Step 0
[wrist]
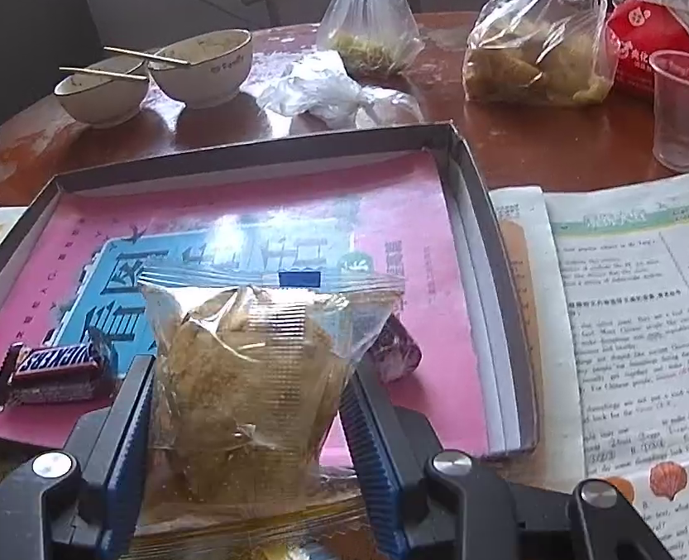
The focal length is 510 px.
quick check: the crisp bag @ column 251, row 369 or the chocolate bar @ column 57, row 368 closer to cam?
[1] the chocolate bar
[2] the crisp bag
2
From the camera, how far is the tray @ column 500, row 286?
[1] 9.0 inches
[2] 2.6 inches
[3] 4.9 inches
1
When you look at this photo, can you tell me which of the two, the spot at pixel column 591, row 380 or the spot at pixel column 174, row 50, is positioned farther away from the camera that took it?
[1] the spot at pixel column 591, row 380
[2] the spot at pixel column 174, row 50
2
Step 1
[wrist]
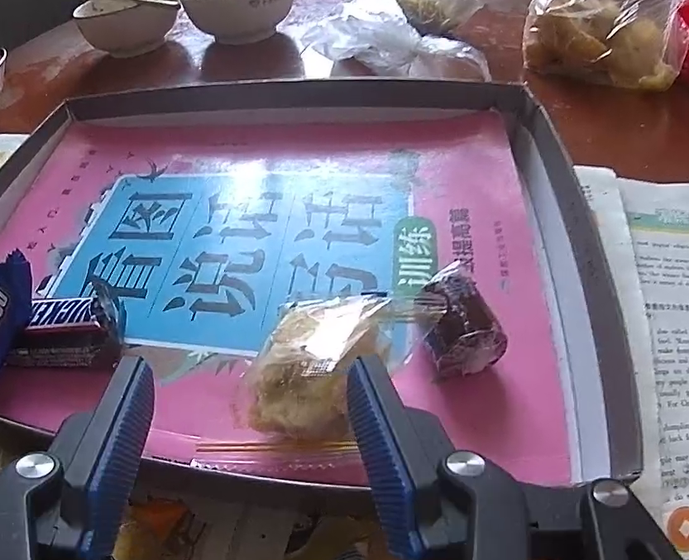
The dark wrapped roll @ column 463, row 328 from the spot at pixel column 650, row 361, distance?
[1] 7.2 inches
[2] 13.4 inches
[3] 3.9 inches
3
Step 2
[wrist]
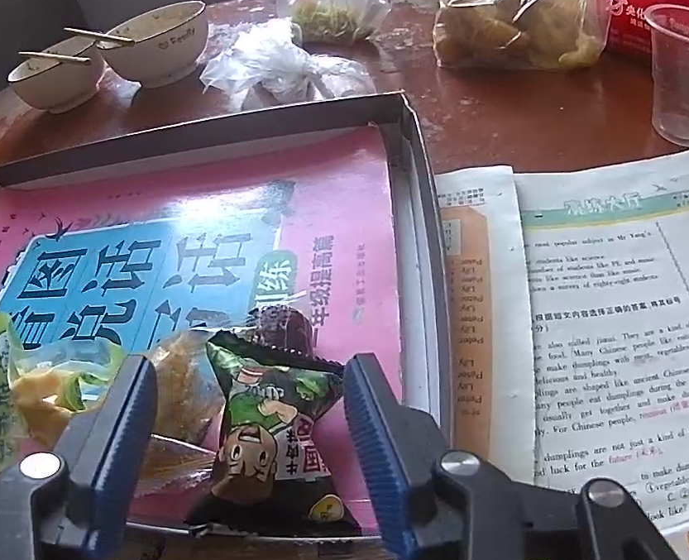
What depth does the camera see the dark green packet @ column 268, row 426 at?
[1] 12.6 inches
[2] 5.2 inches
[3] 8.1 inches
2
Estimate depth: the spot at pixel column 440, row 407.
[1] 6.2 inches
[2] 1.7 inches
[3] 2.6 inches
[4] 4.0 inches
1
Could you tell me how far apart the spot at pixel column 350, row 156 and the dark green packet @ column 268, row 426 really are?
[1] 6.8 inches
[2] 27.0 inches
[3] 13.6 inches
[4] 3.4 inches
1
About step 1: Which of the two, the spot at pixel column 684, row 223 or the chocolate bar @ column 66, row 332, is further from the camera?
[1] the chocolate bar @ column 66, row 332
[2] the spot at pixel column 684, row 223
2
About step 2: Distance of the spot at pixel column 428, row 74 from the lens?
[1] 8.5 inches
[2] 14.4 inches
2
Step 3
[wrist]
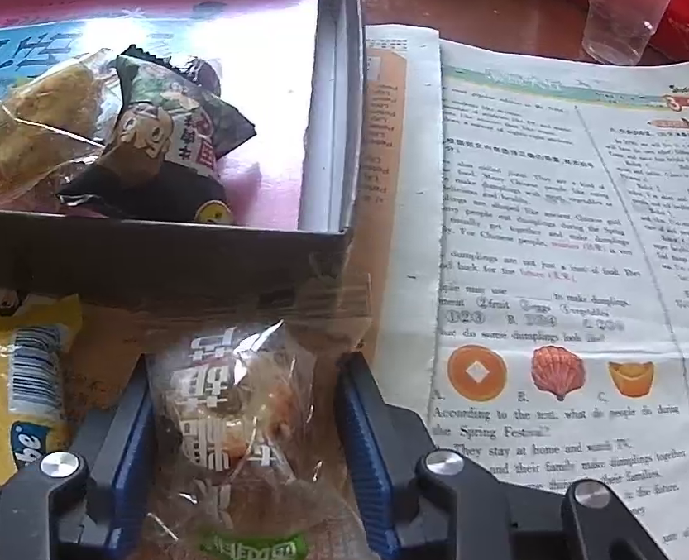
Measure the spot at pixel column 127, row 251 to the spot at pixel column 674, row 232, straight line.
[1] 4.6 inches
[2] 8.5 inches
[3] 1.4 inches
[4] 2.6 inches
2
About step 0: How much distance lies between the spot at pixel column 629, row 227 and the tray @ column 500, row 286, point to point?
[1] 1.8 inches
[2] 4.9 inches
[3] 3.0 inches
2
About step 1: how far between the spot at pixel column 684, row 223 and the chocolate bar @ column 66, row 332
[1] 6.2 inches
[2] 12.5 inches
2
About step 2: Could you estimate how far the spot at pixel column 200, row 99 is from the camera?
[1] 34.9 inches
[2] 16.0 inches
2
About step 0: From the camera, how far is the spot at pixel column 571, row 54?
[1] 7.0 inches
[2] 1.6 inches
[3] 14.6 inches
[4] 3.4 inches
3
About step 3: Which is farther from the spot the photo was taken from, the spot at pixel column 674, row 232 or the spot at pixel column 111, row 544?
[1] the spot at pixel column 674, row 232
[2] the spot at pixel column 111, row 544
1
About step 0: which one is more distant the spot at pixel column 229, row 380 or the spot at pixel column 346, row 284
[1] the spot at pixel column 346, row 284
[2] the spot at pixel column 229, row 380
1
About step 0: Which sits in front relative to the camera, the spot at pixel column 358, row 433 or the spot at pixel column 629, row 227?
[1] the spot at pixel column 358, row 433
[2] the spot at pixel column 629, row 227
1
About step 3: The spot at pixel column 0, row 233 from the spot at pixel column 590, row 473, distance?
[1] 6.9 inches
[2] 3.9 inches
1
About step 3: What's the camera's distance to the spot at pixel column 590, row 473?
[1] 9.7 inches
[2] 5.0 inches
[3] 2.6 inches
2
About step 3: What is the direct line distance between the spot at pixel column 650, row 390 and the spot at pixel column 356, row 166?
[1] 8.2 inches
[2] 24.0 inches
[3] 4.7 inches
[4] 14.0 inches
3
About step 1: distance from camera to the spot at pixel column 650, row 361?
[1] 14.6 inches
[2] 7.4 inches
2
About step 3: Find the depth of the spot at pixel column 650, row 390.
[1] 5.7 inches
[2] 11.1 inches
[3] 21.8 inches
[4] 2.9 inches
1
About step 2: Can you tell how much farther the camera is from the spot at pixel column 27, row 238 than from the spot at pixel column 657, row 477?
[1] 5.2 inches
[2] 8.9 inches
1
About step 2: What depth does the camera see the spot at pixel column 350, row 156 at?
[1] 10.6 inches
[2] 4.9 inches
1
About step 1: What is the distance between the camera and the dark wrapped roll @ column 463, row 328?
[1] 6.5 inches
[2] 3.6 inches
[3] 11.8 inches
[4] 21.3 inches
1
